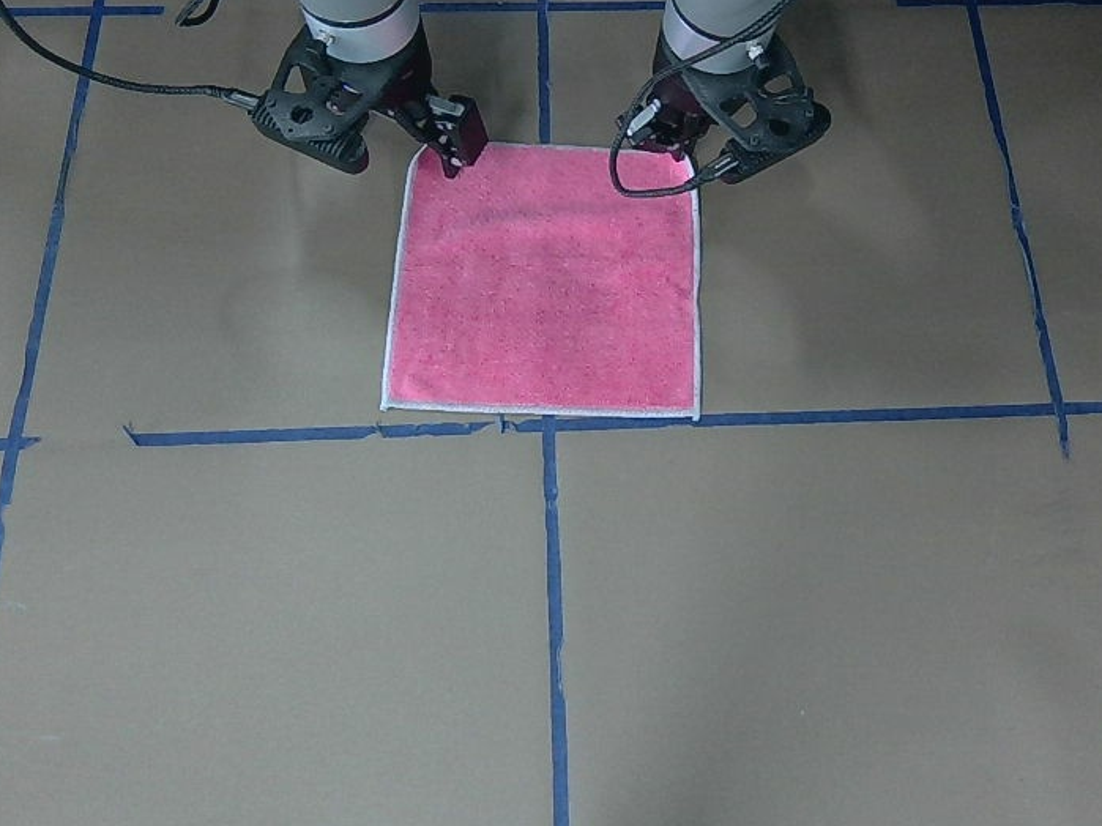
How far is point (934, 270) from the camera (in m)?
0.904
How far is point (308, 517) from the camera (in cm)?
79.6
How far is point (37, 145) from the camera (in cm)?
91.6
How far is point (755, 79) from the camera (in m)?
0.728
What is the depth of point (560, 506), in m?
0.809
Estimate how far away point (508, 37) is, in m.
0.977
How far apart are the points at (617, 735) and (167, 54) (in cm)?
68.1
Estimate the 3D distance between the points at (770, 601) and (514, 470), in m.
0.209
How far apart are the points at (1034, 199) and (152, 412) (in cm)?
73.2
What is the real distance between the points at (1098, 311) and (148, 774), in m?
0.782
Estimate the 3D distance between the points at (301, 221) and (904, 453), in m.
0.514
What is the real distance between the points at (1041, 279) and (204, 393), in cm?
67.3
